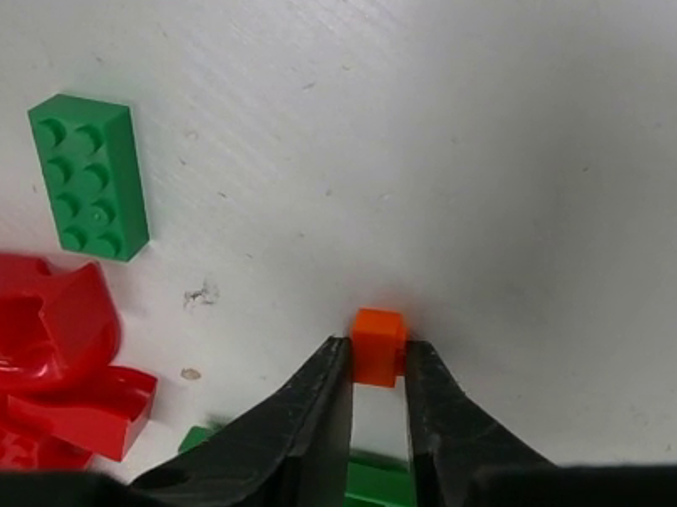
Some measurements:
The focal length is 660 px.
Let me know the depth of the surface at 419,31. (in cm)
approximately 11.1 centimetres
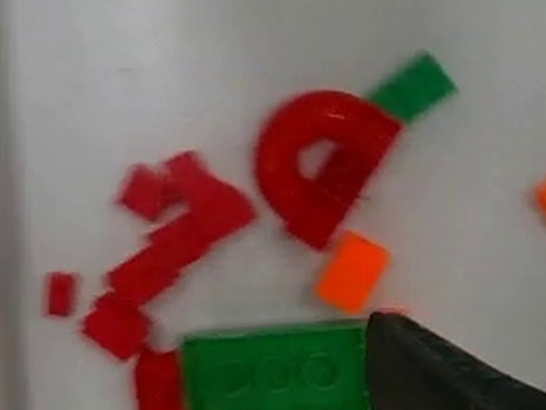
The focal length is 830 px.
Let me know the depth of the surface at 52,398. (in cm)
approximately 30.3 centimetres
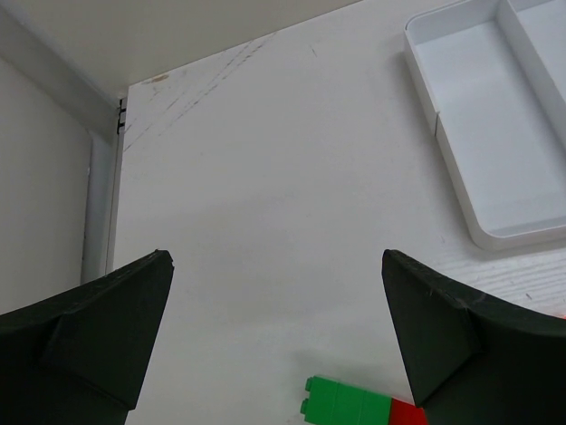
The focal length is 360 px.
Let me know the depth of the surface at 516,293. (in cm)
approximately 28.9 centimetres
